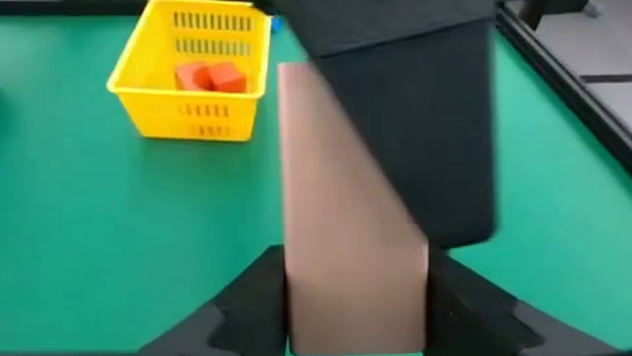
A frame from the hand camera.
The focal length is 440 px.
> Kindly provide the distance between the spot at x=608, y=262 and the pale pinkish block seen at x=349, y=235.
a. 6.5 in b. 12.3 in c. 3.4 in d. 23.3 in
b
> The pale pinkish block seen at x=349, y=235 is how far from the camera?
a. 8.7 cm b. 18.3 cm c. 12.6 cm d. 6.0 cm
a
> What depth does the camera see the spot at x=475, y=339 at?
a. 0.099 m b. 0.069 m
b
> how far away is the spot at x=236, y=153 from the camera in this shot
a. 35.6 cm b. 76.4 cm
a
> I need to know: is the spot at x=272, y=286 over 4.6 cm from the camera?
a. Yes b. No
a
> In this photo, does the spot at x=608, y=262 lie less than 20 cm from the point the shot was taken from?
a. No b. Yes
a
